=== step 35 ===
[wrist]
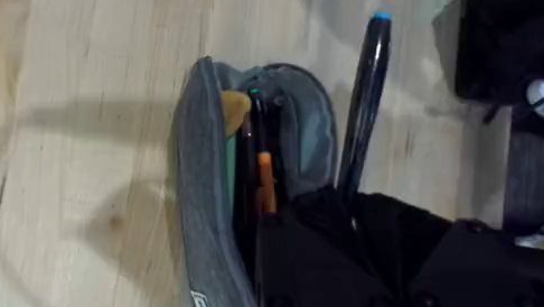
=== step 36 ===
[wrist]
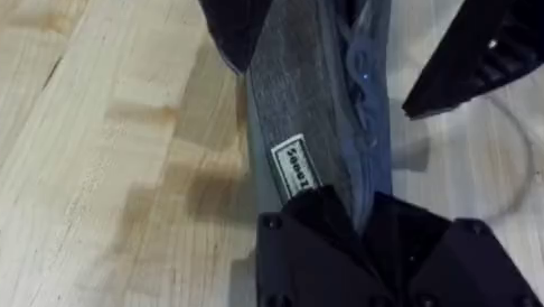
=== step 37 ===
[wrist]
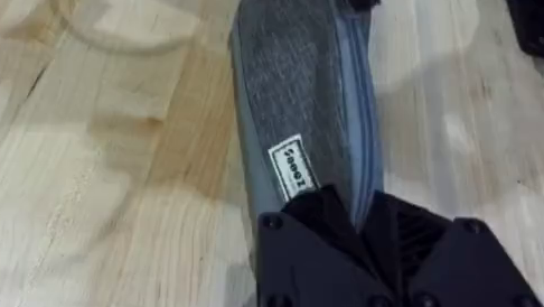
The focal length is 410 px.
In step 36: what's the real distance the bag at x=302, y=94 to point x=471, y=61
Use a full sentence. From the bag at x=302, y=94 to point x=471, y=61 it is 2.9 inches.
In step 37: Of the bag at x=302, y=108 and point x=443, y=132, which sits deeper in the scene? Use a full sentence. Comparing how far the bag at x=302, y=108 and point x=443, y=132 are from the camera, the farther is point x=443, y=132.
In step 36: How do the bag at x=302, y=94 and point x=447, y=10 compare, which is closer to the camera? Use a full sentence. In the depth comparison of the bag at x=302, y=94 and point x=447, y=10, the closer one is the bag at x=302, y=94.
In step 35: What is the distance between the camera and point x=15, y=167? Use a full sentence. From where the picture was taken, point x=15, y=167 is about 11.6 inches away.
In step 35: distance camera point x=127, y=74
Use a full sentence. The distance from the camera to point x=127, y=74 is 12.7 inches.
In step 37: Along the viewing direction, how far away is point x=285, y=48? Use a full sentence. From the look of it, point x=285, y=48 is 9.3 inches from the camera.
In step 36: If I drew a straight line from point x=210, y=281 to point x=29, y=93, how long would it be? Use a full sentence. The straight-line distance between point x=210, y=281 and point x=29, y=93 is 6.8 inches.
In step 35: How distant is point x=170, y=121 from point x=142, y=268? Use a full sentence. Measured in 3D, the distance from point x=142, y=268 to point x=170, y=121 is 4.7 inches.
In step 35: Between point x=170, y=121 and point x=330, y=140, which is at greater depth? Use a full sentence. Of point x=170, y=121 and point x=330, y=140, the one sitting further away is point x=170, y=121.
